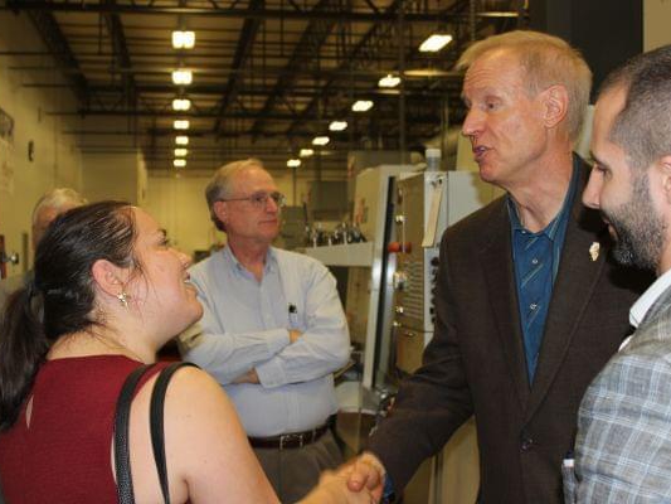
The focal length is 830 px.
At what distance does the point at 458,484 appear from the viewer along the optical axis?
337cm

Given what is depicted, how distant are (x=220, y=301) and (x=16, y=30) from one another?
1084 centimetres

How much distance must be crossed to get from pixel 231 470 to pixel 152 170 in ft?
77.3

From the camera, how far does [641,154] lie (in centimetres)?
120

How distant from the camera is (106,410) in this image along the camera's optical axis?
1.41 m

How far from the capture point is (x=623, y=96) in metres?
1.25

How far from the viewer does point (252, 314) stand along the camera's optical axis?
3.28m

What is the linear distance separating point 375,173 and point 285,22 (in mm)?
10303

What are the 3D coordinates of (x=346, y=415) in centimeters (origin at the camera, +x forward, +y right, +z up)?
(447, 6, -88)

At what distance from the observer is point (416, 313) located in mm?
3527

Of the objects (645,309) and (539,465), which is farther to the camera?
(539,465)

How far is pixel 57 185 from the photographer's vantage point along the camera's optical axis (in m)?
16.1

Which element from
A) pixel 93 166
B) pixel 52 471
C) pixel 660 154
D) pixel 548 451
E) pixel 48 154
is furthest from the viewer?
pixel 93 166

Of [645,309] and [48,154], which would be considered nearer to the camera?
[645,309]

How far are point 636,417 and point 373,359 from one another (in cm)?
326

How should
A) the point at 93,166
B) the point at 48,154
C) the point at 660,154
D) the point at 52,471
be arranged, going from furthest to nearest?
the point at 93,166
the point at 48,154
the point at 52,471
the point at 660,154

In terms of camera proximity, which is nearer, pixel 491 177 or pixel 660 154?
pixel 660 154

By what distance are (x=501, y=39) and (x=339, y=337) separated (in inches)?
57.3

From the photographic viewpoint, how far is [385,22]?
12432 mm

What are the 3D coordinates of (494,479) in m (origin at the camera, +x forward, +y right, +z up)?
(2.00, 0.38, -0.55)

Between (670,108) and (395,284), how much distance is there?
8.49ft

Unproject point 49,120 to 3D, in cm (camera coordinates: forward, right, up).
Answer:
(1573, -538, 248)

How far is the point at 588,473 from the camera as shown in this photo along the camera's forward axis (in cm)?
104
